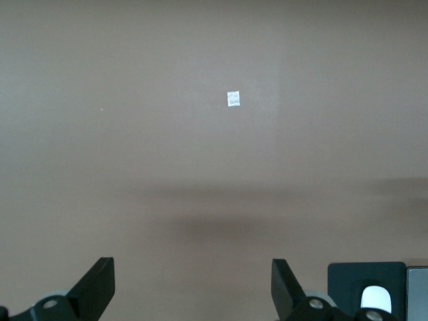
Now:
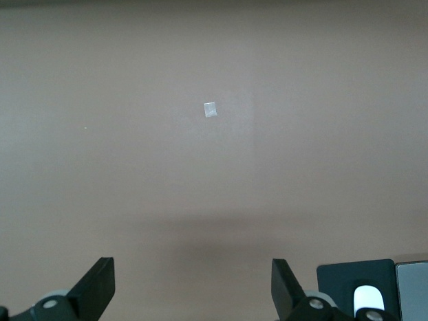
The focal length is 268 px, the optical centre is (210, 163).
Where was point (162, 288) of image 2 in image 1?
[173, 274]
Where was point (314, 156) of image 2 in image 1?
[337, 154]
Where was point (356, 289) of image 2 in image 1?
[366, 288]
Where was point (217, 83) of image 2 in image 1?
[243, 71]
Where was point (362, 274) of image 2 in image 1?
[372, 275]
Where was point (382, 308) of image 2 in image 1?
[389, 309]
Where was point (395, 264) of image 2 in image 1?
[406, 267]
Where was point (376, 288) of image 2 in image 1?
[385, 289]
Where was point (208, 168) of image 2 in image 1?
[227, 160]
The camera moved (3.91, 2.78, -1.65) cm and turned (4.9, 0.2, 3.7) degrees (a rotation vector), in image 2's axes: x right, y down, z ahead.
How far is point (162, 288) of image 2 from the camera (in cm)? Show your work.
In image 1: (173, 274)
Lens distortion: small
Corrected for the turn = (173, 274) rotated by (-4.9, -0.2, -3.7) degrees = (179, 304)
Disparity in x = 179 - 162 = 17 px
Pixels from centre = 179 - 210 = -31 px
Depth = (focal length * move right - pixels from centre * move ahead) / disparity = (268 * 3.91 - (-31) * (-1.65)) / 17 = (1047.88 - 51.15) / 17 = 996.73 / 17 = 58.6 cm
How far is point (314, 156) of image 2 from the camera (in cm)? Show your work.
In image 1: (337, 154)
Lens distortion: small
Corrected for the turn = (337, 154) rotated by (-4.9, -0.2, -3.7) degrees = (336, 169)
Disparity in x = 336 - 314 = 22 px
Pixels from centre = 336 - 210 = 126 px
Depth = (focal length * move right - pixels from centre * move ahead) / disparity = (268 * 3.91 - 126 * (-1.65)) / 22 = (1047.88 - (-207.9)) / 22 = 1255.78 / 22 = 57.1 cm
